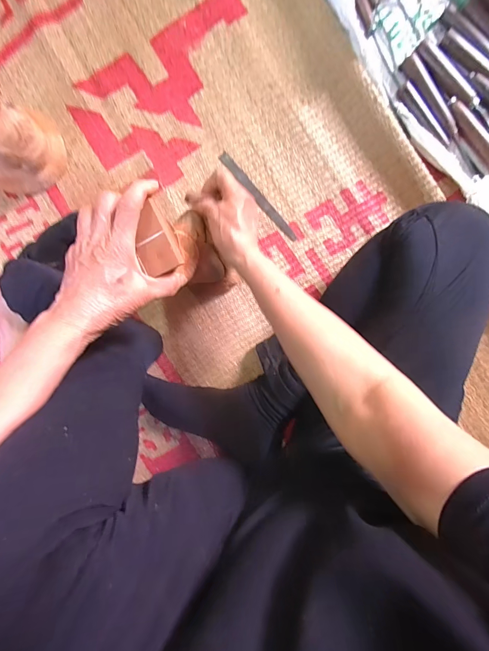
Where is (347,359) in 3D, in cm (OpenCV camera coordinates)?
(9.5, 3.1, 31.6)

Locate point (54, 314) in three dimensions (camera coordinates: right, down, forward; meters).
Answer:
(-0.165, -0.009, 0.297)

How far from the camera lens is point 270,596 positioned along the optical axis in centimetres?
21.5

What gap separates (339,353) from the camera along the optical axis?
1.053 ft

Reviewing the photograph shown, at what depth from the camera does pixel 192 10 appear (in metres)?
0.472

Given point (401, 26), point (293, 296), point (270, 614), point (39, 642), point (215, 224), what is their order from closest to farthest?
1. point (39, 642)
2. point (270, 614)
3. point (293, 296)
4. point (215, 224)
5. point (401, 26)

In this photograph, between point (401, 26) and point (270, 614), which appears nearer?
point (270, 614)

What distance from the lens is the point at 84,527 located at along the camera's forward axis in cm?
18.7

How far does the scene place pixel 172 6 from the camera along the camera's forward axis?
47.3 centimetres

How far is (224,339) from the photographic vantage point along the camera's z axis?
515 mm

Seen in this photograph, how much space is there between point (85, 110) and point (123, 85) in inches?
2.59

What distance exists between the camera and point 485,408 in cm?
50.0

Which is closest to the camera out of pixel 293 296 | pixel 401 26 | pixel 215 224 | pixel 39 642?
pixel 39 642

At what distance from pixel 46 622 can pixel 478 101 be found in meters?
0.650

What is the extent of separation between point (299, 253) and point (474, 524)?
386 mm

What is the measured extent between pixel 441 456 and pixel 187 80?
1.788 feet

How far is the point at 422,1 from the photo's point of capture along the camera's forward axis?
44.9cm

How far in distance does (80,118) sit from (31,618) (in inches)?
22.31

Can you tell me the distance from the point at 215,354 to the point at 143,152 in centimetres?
30.9

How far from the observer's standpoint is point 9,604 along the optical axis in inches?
5.60

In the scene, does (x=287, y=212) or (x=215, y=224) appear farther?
(x=287, y=212)

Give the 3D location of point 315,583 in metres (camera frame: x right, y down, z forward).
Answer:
(0.041, 0.149, 0.197)

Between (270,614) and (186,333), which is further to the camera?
(186,333)
